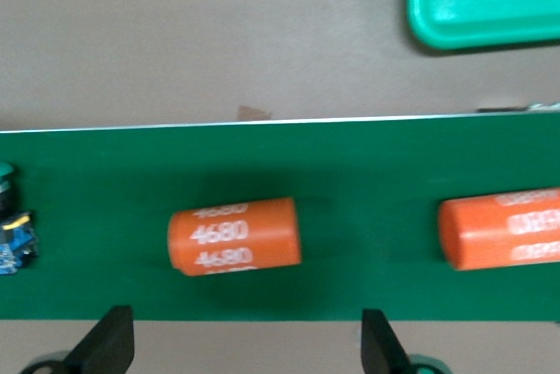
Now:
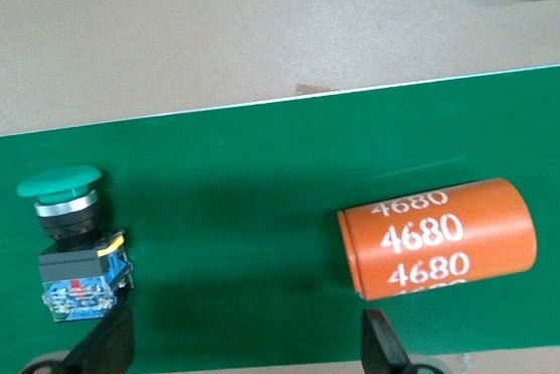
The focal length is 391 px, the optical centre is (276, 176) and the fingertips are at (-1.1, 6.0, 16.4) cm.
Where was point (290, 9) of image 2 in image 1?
[237, 46]
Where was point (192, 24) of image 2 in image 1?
[159, 51]
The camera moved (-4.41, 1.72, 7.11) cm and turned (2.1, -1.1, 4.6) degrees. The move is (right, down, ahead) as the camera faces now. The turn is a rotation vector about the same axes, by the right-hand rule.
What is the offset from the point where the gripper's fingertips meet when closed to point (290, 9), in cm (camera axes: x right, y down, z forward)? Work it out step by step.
Match in image 1: (237, 46)
Lens distortion: small
Corrected for the turn = (237, 46) rotated by (-2.1, 1.1, -4.6) degrees = (235, 65)
Parallax in y = 65 − 9 = 56 px
Pixels from centre = 65 − 176 = -111 px
Depth = (focal length × move down − pixels from centre × move ahead) ÷ parallax = (391 × 1.72 − (-111) × 7.11) ÷ 56 = (672.52 − (-789.21)) ÷ 56 = 1461.73 ÷ 56 = 26.1 cm
Right of the camera = (x − centre x) × depth ÷ focal length = (290 − 276) × 26.1 ÷ 391 = 0.9 cm
Down from the camera = (y − centre y) × depth ÷ focal length = (9 − 176) × 26.1 ÷ 391 = -11.1 cm
Offset = (right, down, depth) − fingertips = (0.9, -11.1, 26.1) − (-1.1, 6.0, 16.4) = (2.0, -17.1, 9.7) cm
Would the fingertips close on that exact spot? no
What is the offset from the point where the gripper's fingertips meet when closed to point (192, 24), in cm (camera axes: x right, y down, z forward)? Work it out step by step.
Match in image 1: (159, 51)
Lens distortion: small
Corrected for the turn = (159, 51) rotated by (-2.1, 1.1, -4.6) degrees = (159, 77)
Parallax in y = 77 − 24 = 53 px
Pixels from centre = 77 − 176 = -99 px
Depth = (focal length × move down − pixels from centre × move ahead) ÷ parallax = (391 × 1.72 − (-99) × 7.11) ÷ 53 = (672.52 − (-703.89)) ÷ 53 = 1376.41 ÷ 53 = 26.0 cm
Right of the camera = (x − centre x) × depth ÷ focal length = (192 − 276) × 26.0 ÷ 391 = -5.6 cm
Down from the camera = (y − centre y) × depth ÷ focal length = (24 − 176) × 26.0 ÷ 391 = -10.1 cm
Offset = (right, down, depth) − fingertips = (-5.6, -10.1, 26.0) − (-1.1, 6.0, 16.4) = (-4.5, -16.1, 9.6) cm
Would the fingertips close on that exact spot? no
